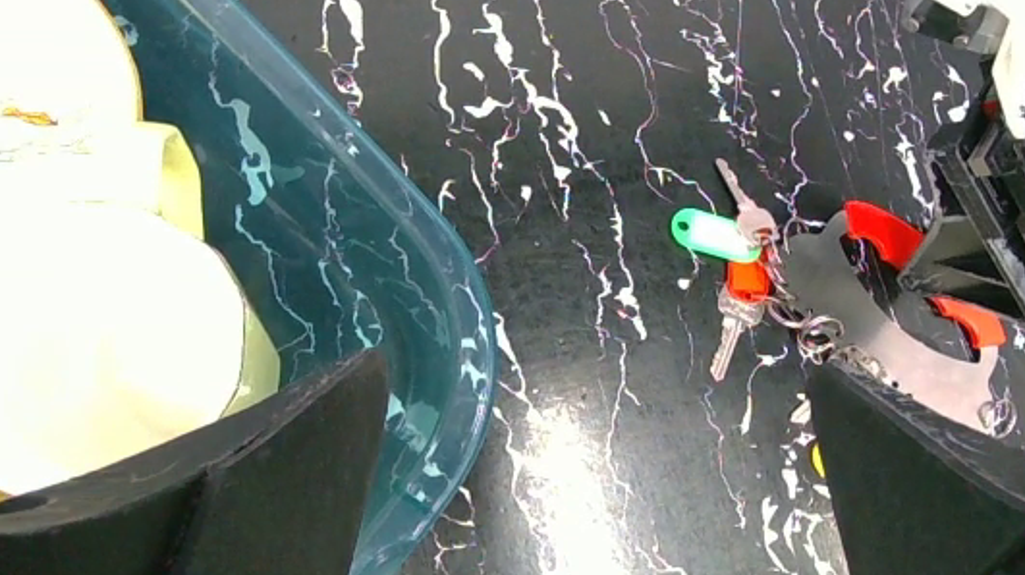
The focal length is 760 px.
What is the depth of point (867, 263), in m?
0.41
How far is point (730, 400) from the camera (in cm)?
37.3
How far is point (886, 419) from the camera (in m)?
0.11
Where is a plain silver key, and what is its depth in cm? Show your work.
Location: (740, 315)
Endpoints: (711, 375), (742, 302)
Size in pixels = sqrt((742 - 711)^2 + (375 - 302)^2) = 79 px
Actual size: about 4.1 cm
Distance from the camera = focal length * actual size / size in pixels = 760 * 4.1 / 79 = 39.4 cm
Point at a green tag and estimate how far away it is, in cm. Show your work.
Location: (711, 234)
Endpoints: (673, 224), (760, 249)
Size in pixels = sqrt((760 - 673)^2 + (249 - 224)^2) = 91 px
Actual size: about 4.7 cm
Distance from the camera = focal length * actual size / size in pixels = 760 * 4.7 / 91 = 39.3 cm
